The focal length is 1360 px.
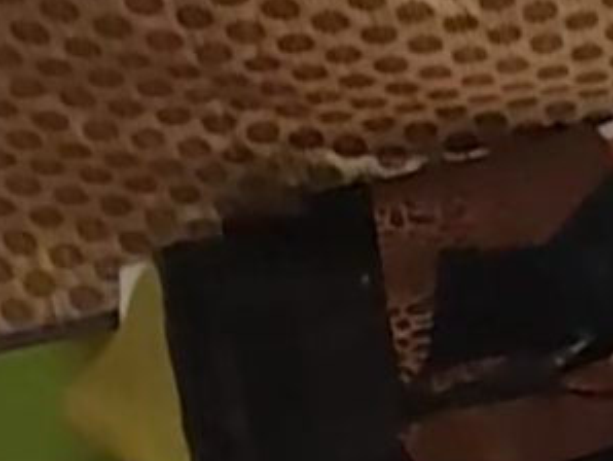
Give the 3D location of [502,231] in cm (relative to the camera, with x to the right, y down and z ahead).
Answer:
(9.0, 0.0, 61.9)

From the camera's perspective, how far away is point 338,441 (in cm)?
53.5

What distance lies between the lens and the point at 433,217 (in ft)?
2.048

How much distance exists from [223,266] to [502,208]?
132 mm

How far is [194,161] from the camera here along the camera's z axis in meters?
0.686

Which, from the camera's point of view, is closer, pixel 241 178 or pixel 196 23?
pixel 196 23

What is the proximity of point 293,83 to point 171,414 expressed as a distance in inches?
6.76

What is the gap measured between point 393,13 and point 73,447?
0.419 metres

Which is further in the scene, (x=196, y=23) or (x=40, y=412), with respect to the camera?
(x=40, y=412)

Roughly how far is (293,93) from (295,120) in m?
0.027

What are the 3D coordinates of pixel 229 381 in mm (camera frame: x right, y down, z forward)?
(-32, 62, 565)

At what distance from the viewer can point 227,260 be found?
639mm

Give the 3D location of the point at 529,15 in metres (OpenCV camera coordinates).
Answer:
(0.099, -0.095, 0.598)

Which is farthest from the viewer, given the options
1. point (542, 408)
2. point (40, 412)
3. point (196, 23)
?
point (40, 412)

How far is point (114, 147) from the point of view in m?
0.669

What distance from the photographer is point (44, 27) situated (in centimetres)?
59.1

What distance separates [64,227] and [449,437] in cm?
27.1

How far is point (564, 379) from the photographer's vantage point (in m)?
0.547

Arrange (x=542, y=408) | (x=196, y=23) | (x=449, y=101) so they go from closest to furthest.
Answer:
(x=542, y=408)
(x=196, y=23)
(x=449, y=101)

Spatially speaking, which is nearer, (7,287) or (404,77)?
(404,77)

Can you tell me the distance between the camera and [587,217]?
2.030ft

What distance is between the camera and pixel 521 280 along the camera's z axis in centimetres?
58.6

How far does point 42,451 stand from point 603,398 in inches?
18.15
